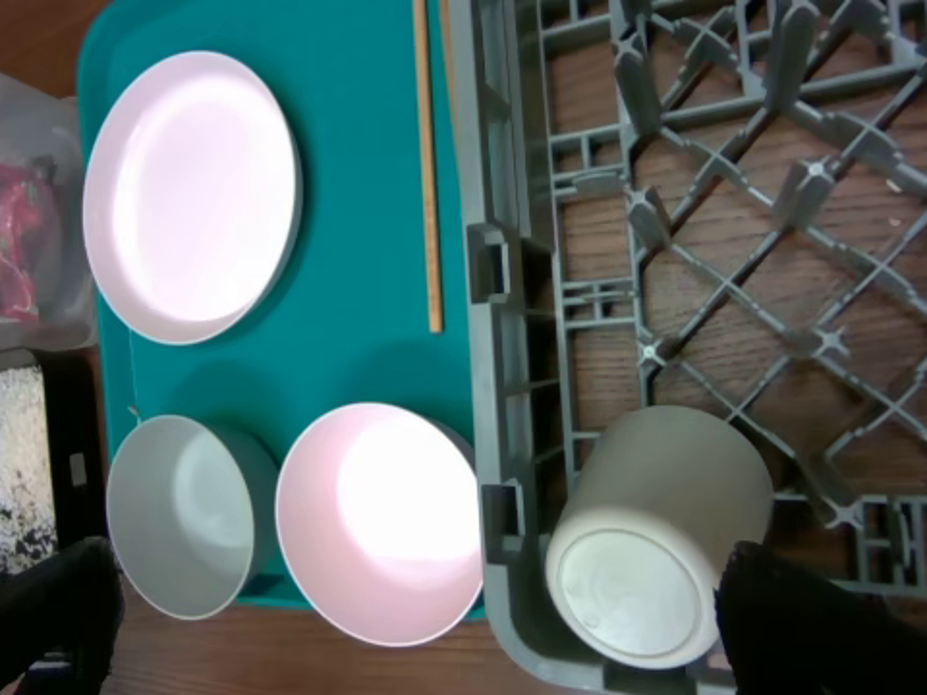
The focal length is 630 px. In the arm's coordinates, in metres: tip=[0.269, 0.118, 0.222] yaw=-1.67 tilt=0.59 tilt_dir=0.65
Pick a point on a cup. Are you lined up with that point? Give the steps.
Cup: at (655, 547)
Going straight down, the gripper lands at: (603, 427)
Gap right in the image: about 0.027 m
Gap up in the image: about -0.026 m
Image right, in the arm's axes = (cos(yaw), sin(yaw)) = (cos(-1.67), sin(-1.67)) = (-0.099, -0.995)
Image up, in the arm's axes = (-sin(yaw), cos(yaw)) = (0.995, -0.099)
Move = gap right * image right + gap up * image up = 0.027 * (-0.099, -0.995) + (-0.026) * (0.995, -0.099) = (-0.029, -0.024) m
New position = tip + move = (0.269, 0.118) + (-0.029, -0.024) = (0.240, 0.094) m
Distance to move = sqrt((-0.029)^2 + (-0.024)^2) = 0.038 m
Lined up (within 0.02 m)? 0.038 >= 0.02, so no
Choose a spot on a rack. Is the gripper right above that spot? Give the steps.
Rack: at (495, 290)
Going straight down, the gripper lands at: (603, 427)
Gap right in the image: about -0.034 m
Gap up in the image: about 0.055 m
Image right, in the arm's axes = (cos(yaw), sin(yaw)) = (cos(-1.67), sin(-1.67)) = (-0.099, -0.995)
Image up, in the arm's axes = (-sin(yaw), cos(yaw)) = (0.995, -0.099)
Move = gap right * image right + gap up * image up = -0.034 * (-0.099, -0.995) + 0.055 * (0.995, -0.099) = (0.058, 0.028) m
New position = tip + move = (0.269, 0.118) + (0.058, 0.028) = (0.327, 0.146) m
Distance to move = sqrt(0.058^2 + 0.028^2) = 0.064 m
Lined up (within 0.02 m)? 0.064 >= 0.02, so no
